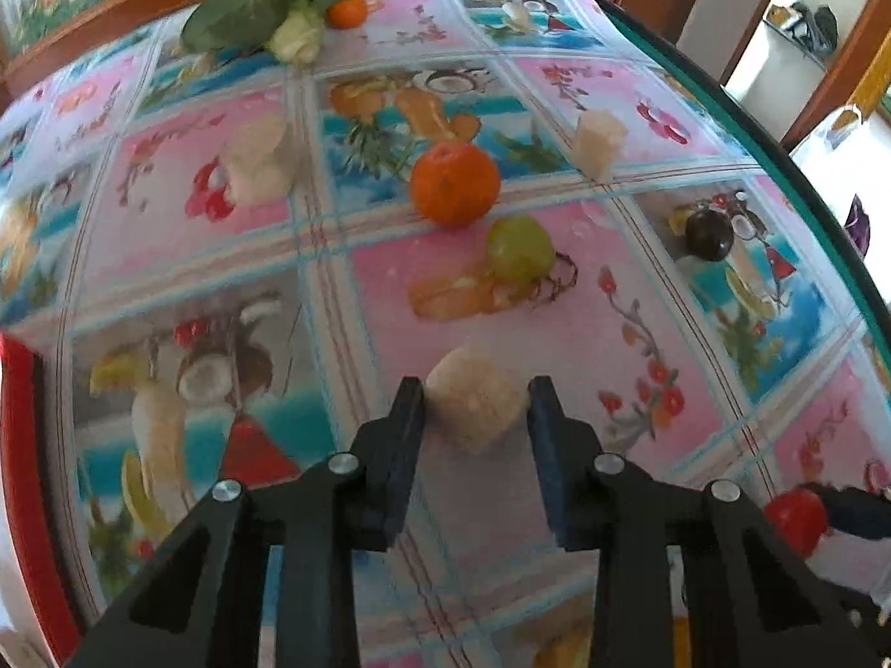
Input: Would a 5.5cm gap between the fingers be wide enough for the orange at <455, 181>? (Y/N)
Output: Y
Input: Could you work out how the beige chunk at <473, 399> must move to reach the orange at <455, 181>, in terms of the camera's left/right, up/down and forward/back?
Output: Left 0.7cm, then up 7.2cm, then forward 3.7cm
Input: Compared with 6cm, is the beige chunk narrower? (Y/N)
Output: Y
